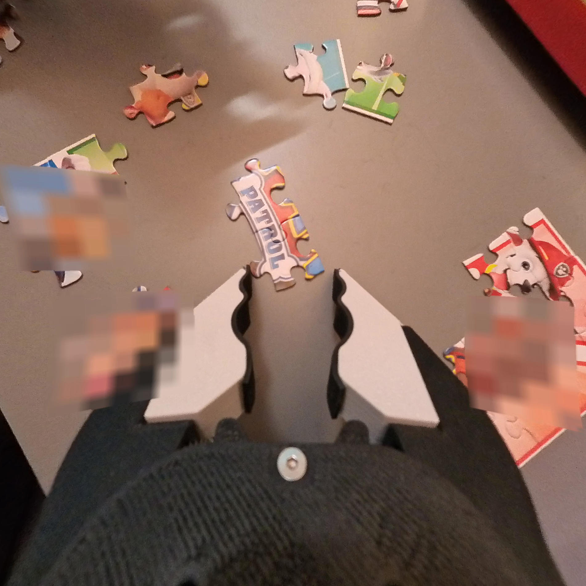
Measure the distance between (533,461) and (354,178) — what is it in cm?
20.5

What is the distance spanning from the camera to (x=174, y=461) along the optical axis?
5.0cm

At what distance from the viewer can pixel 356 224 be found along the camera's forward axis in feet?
0.532

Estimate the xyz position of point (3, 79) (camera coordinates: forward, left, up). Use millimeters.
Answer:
(162, 190, 140)

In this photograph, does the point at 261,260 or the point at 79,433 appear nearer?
the point at 79,433

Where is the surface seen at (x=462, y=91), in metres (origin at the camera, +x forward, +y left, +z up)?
(0.175, -0.120, 0.143)

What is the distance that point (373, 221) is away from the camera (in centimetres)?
16.3

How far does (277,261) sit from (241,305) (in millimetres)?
62

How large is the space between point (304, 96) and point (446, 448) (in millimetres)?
207

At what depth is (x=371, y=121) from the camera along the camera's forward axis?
0.559ft

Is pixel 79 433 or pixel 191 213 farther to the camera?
pixel 191 213

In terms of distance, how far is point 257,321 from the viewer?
0.502 feet

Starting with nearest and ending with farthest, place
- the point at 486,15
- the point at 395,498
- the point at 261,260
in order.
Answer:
the point at 395,498 < the point at 261,260 < the point at 486,15

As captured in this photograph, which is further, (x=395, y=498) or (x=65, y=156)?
(x=65, y=156)

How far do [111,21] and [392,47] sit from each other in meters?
0.196

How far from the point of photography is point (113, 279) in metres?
0.152

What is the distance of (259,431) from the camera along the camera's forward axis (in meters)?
0.146

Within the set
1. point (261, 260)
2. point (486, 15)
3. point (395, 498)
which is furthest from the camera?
point (486, 15)

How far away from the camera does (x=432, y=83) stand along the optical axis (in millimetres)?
175

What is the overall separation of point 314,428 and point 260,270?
10.0 cm

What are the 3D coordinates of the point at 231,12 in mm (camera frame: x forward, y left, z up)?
(174, 44, 198)

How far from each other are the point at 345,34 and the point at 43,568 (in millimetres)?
278

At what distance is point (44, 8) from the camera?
0.168 meters
